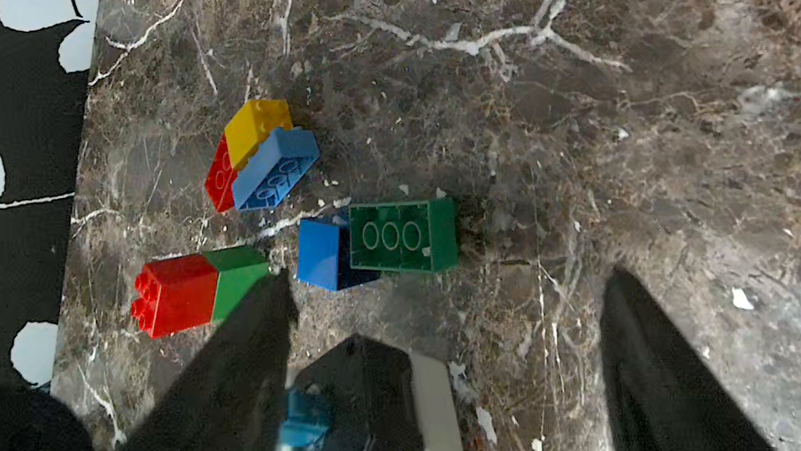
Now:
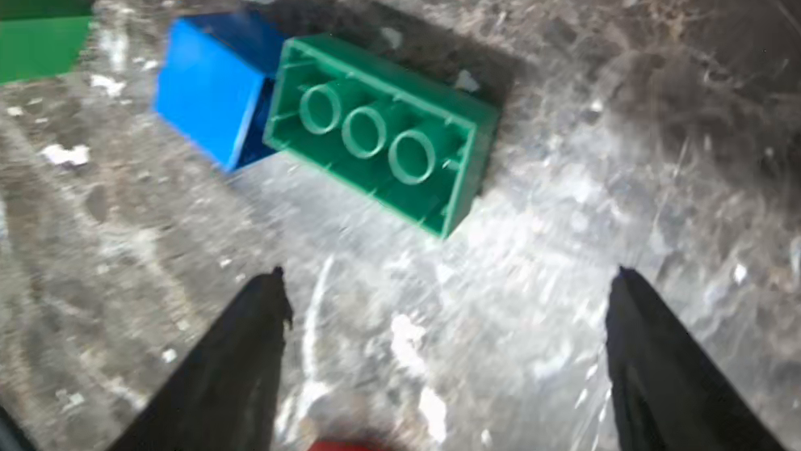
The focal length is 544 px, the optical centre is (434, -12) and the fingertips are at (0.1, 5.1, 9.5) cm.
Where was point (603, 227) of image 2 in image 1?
[518, 237]
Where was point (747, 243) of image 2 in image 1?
[573, 207]
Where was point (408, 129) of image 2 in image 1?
[407, 221]
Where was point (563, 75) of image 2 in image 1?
[475, 165]
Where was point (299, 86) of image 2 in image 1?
[360, 228]
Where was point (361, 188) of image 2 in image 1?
[395, 267]
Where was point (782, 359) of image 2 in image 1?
[612, 264]
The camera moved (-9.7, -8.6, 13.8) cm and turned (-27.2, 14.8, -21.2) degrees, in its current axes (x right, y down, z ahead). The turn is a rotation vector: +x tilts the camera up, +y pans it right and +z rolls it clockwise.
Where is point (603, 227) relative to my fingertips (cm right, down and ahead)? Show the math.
Match in image 1: (518, 237)
Lens distortion: small
With the camera's turn undone = (518, 237) rotated by (27.2, -14.8, 21.2) degrees = (334, -45)
Parallax in y = -45 - 227 = -272 px
Pixels from centre = -45 - (-12) = -33 px
Depth = (focal length * move down - pixels from centre * move ahead) / parallax = (544 * (-8.6) - (-33) * 13.8) / (-272) = (-4678.4 - (-455.4)) / (-272) = -4223 / (-272) = 15.5 cm
Right of the camera ~ 4.8 cm
Down from the camera ~ 6.4 cm
From the fingertips = (right, down, depth) - fingertips = (4.8, 6.4, 15.5) - (0.1, 5.1, 9.5) = (4.7, 1.3, 6.0) cm
Between the fingers? no
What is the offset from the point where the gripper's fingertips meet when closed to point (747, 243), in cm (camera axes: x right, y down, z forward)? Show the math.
Match in image 1: (573, 207)
Lens distortion: small
With the camera's turn undone = (573, 207) rotated by (27.2, -14.8, 21.2) degrees = (391, -53)
Parallax in x = 391 - 747 = -356 px
Pixels from centre = 391 - 434 = -43 px
Depth = (focal length * move right - pixels from centre * move ahead) / parallax = (544 * (-9.7) - (-43) * 13.8) / (-356) = (-5276.8 - (-593.4)) / (-356) = -4683.4 / (-356) = 13.2 cm
Right of the camera ~ 7.6 cm
Down from the camera ~ 5.8 cm
From the fingertips = (right, down, depth) - fingertips = (7.6, 5.8, 13.2) - (0.1, 5.1, 9.5) = (7.5, 0.7, 3.7) cm
Between the fingers? no
